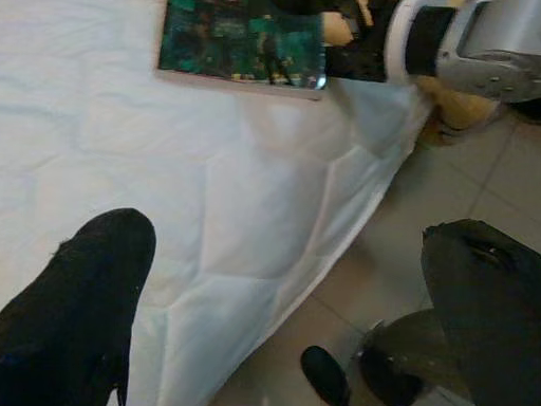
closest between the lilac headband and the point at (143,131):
No lilac headband in this image
measured depth of the point at (385,281):
94.7 cm
estimated depth of the point at (208,323):
30.4 cm
direct distance the point at (23,187)–the book at (243,21):
22.1 cm
